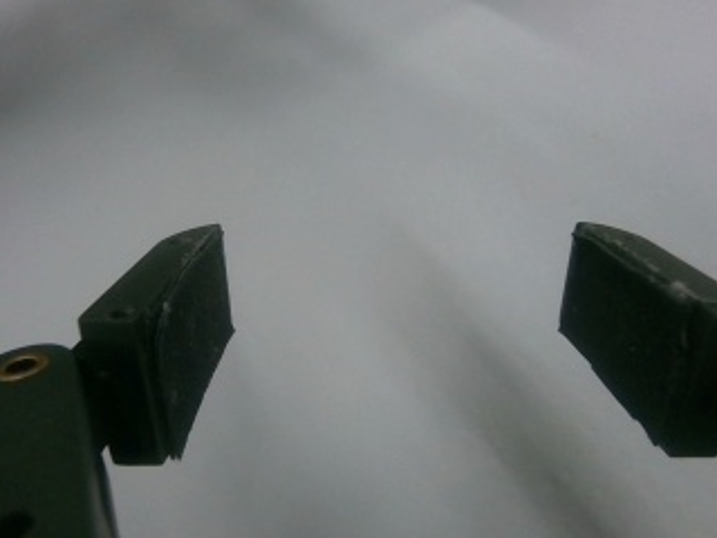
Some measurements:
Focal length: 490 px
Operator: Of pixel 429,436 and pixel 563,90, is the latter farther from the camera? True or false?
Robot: True.
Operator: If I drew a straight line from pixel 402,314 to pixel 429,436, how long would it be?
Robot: 38 millimeters.
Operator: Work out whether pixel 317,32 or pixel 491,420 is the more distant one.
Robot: Pixel 317,32.
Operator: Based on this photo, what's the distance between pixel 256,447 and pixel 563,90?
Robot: 168 millimeters.
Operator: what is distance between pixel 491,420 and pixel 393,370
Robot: 32 millimeters.
